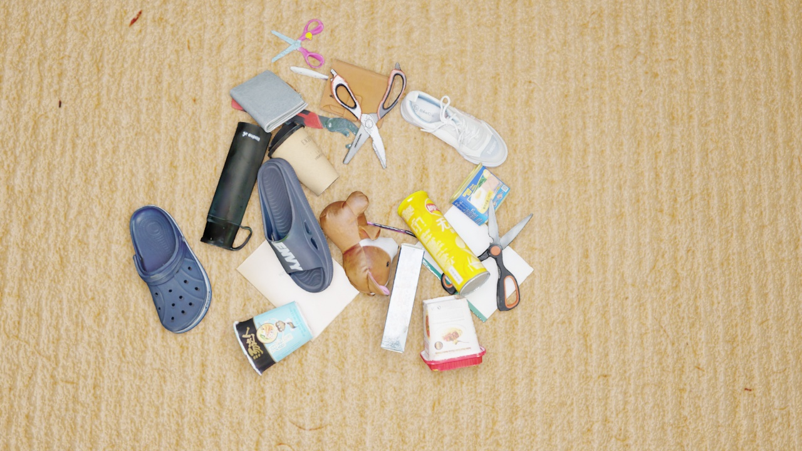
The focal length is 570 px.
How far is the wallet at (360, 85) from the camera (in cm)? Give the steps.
Edges: (325, 82), (381, 101)
Actual span across the line of sight ~ 11.9 cm
Span in the image = sqrt((381 - 325)**2 + (101 - 82)**2) = 59 px
Depth = focal length * actual span / span in the image = 570 * 11.9 / 59 = 115.0 cm
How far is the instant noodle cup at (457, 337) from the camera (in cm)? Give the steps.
Edges: (452, 295), (452, 369)
Actual span across the line of sight ~ 14.0 cm
Span in the image = 369 - 295 = 74 px
Depth = focal length * actual span / span in the image = 570 * 14.0 / 74 = 107.8 cm
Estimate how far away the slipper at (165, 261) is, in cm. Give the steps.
Edges: (141, 207), (196, 325)
Actual span across the line of sight ~ 24.4 cm
Span in the image = sqrt((196 - 141)**2 + (325 - 207)**2) = 130 px
Depth = focal length * actual span / span in the image = 570 * 24.4 / 130 = 107.0 cm
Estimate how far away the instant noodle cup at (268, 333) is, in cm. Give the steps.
Edges: (242, 351), (305, 319)
Actual span across the line of sight ~ 13.1 cm
Span in the image = sqrt((305 - 242)**2 + (351 - 319)**2) = 71 px
Depth = focal length * actual span / span in the image = 570 * 13.1 / 71 = 105.2 cm
